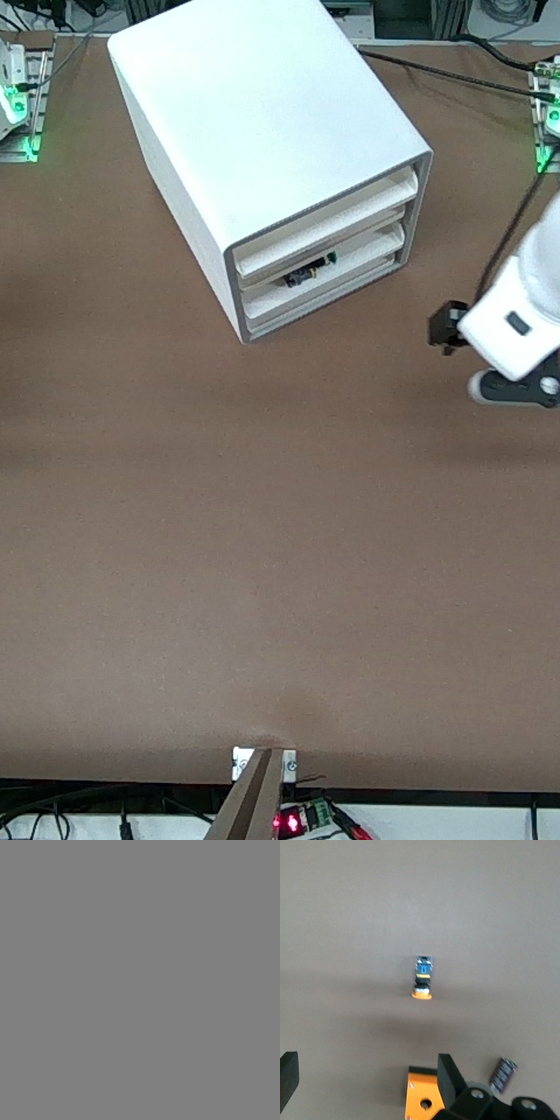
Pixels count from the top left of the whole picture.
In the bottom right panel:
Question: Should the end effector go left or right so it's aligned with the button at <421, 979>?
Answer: Easy: right.

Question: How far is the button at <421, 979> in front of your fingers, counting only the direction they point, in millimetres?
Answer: 282 millimetres in the pointing direction.

